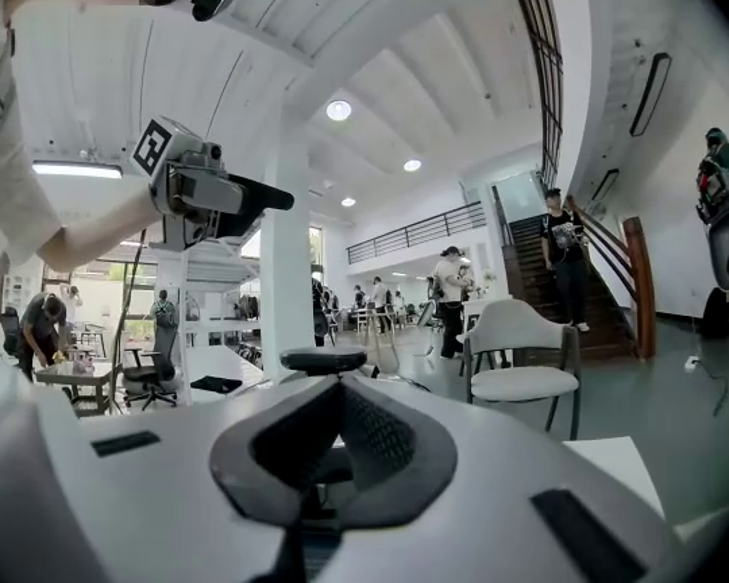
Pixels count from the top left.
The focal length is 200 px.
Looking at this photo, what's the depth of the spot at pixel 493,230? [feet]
I'd estimate 6.7 ft.
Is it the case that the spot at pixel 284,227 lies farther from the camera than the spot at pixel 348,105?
Nope
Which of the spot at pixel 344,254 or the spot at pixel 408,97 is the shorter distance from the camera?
Pretty sure it's the spot at pixel 408,97.
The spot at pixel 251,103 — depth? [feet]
4.0 ft or so.
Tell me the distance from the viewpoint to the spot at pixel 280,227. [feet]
Roughly 3.5 ft from the viewpoint.
